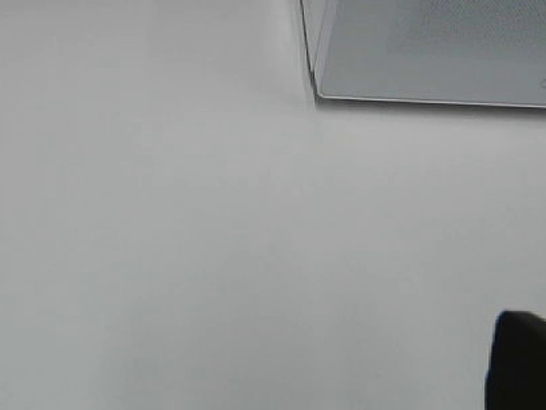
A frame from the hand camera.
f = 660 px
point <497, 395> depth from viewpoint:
12.3cm
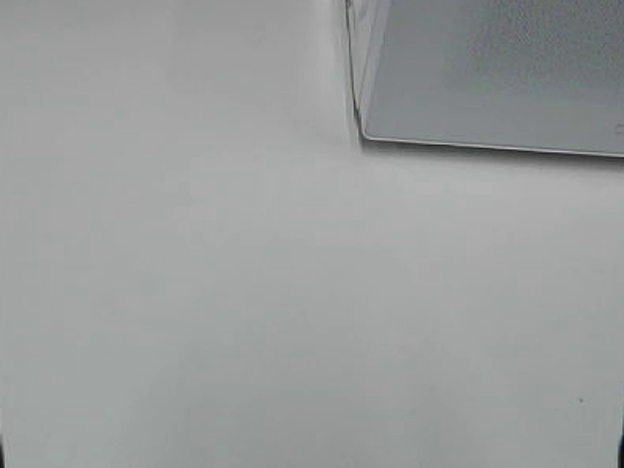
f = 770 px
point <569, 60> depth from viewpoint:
48.5cm
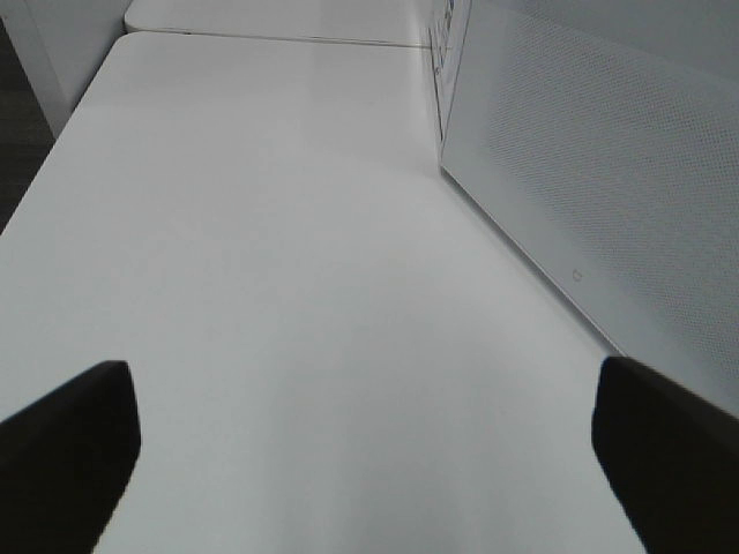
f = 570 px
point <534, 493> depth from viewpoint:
32.9cm
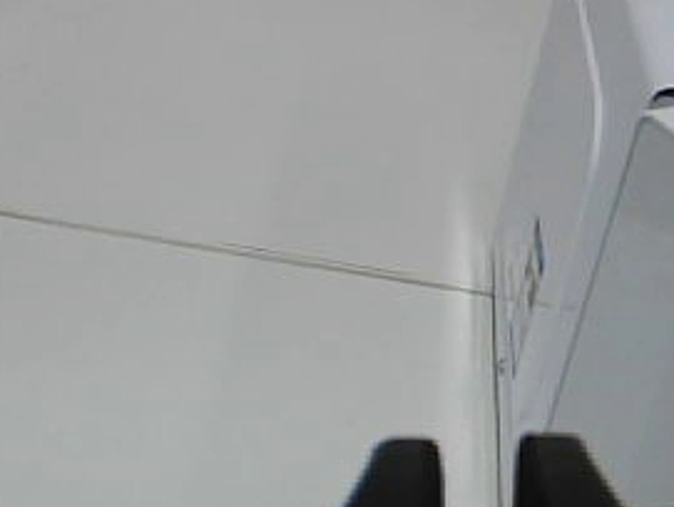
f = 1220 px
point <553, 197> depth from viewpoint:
52.9cm
